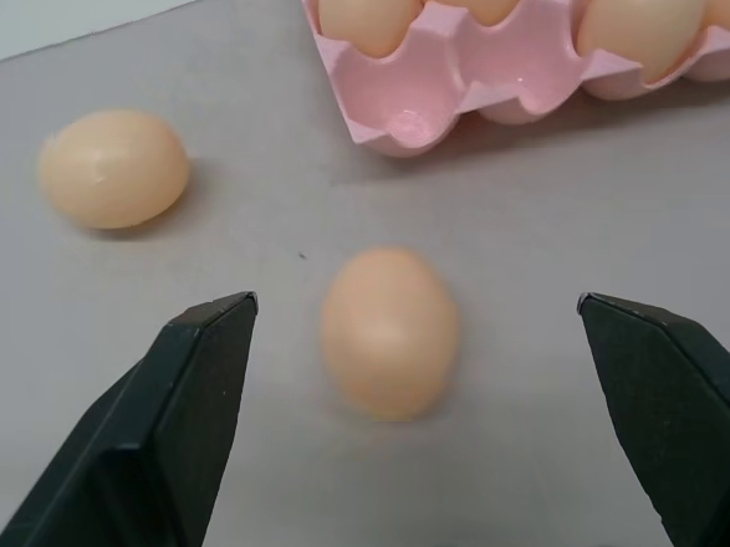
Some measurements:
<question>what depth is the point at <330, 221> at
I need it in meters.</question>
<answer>I'd estimate 0.178 m.</answer>
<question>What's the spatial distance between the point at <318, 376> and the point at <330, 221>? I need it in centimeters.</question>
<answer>5.9 cm or so.</answer>
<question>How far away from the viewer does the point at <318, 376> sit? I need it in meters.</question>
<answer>That's 0.145 m.</answer>
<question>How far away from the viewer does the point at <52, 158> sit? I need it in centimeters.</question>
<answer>Its depth is about 15.5 cm.</answer>
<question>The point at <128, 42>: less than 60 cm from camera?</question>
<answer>Yes</answer>
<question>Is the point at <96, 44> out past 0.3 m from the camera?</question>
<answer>No</answer>
